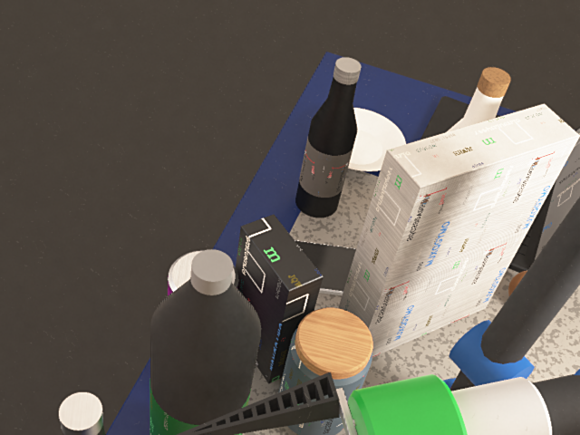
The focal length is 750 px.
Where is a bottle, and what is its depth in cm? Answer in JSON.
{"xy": [202, 348], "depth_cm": 55.8}
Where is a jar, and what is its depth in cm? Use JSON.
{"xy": [325, 352], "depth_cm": 71.2}
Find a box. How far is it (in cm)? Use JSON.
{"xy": [451, 222], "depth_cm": 73.5}
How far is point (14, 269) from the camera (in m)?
1.736
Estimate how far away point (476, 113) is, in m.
0.796
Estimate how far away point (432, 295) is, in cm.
83.8
